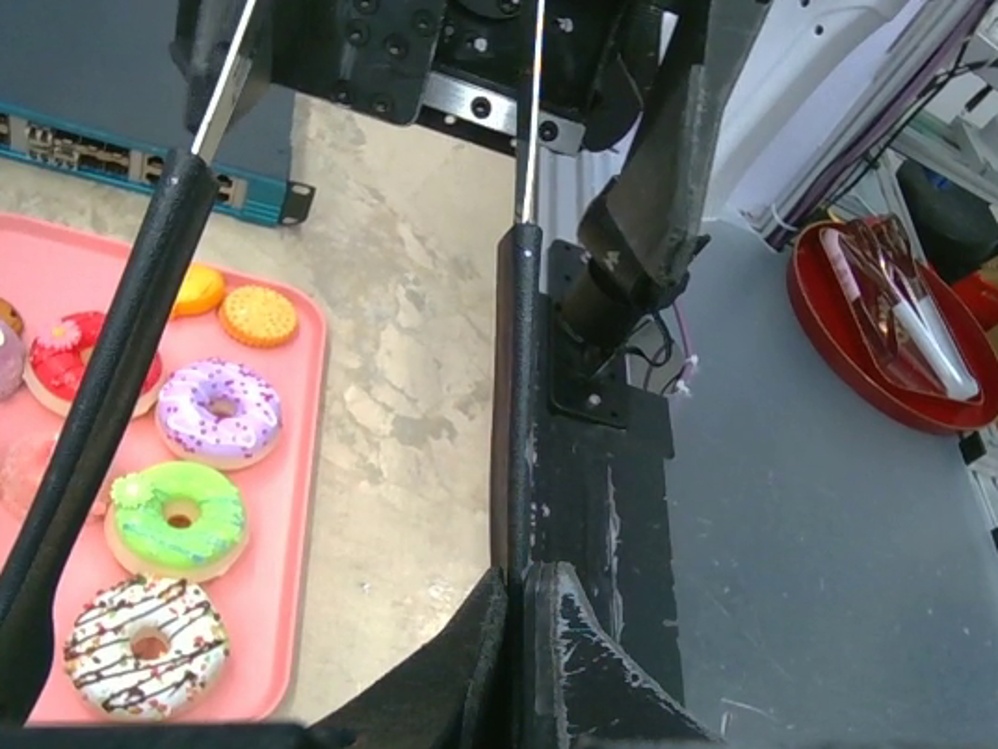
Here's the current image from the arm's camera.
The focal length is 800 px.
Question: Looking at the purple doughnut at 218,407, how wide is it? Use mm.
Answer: Around 67 mm

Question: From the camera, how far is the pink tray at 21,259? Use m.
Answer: Around 0.479 m

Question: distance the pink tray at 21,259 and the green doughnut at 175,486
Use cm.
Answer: Around 19.3 cm

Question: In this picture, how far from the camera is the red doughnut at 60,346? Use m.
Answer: Around 0.426 m

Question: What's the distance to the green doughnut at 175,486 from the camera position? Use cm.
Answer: Around 41.9 cm

